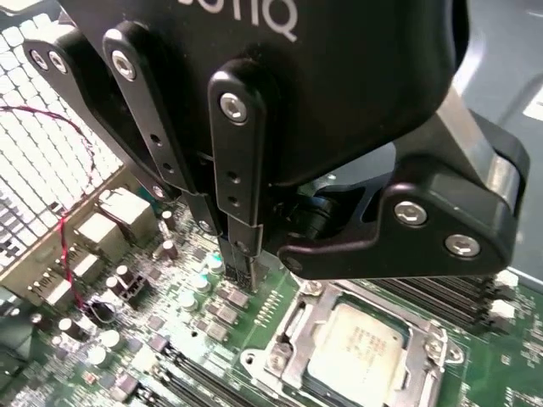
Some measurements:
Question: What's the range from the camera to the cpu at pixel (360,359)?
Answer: 0.170 m.

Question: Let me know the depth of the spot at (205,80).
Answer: 0.076 m.

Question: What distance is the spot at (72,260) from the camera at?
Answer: 0.187 m.

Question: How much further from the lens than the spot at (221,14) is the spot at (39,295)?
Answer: 0.114 m.

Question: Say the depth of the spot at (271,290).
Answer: 0.199 m.

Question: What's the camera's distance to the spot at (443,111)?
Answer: 0.066 m.

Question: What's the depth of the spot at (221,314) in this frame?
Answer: 0.182 m.

